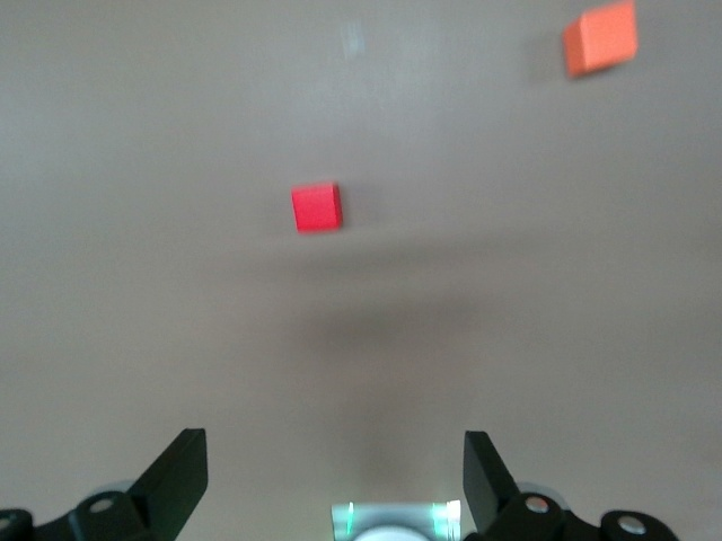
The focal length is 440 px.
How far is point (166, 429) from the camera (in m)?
0.64
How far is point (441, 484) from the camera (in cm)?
64.2
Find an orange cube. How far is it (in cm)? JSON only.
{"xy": [600, 40], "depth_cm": 43.4}
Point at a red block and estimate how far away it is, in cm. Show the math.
Pixel: (317, 202)
Endpoints: (314, 185), (320, 231)
Size in pixels = sqrt((320 - 314)**2 + (231 - 185)**2) = 46 px
Actual size ~ 5.2 cm
Distance = focal length * actual size / size in pixels = 440 * 5.2 / 46 = 49.7 cm
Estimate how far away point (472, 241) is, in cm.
54.0
